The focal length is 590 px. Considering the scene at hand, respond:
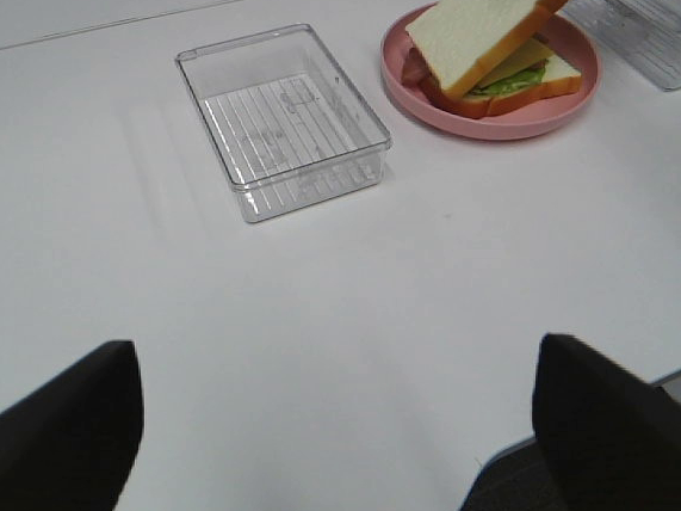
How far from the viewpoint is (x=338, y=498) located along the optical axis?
1.135 feet

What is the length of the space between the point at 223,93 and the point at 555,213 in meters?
0.33

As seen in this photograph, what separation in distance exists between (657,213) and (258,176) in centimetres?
33.0

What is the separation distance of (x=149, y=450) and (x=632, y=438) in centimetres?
32.8

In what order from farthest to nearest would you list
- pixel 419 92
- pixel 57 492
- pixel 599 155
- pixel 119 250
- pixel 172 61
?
1. pixel 172 61
2. pixel 419 92
3. pixel 599 155
4. pixel 119 250
5. pixel 57 492

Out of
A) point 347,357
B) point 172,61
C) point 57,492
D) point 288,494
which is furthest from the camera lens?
point 172,61

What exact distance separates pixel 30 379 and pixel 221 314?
12.7 centimetres

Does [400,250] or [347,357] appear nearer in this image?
[347,357]

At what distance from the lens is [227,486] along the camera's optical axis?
35.0 centimetres

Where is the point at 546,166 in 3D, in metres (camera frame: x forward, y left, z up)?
(0.512, -0.180, 0.078)

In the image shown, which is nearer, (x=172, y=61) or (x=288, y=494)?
(x=288, y=494)

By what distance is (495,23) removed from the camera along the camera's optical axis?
494mm

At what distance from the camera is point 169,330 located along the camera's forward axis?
1.355 ft

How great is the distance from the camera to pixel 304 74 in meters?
0.59

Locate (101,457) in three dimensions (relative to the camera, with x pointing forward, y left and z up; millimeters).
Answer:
(103, 41, -34)

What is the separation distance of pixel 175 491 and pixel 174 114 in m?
0.35

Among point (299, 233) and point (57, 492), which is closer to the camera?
point (57, 492)

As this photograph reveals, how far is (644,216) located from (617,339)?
0.12 metres

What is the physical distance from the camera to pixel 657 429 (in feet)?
0.28

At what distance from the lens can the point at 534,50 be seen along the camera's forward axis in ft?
1.83

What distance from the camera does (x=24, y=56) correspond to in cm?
61.1

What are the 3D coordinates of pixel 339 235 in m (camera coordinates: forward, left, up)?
(0.465, 0.001, 0.016)

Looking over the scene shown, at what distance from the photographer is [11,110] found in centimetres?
55.8
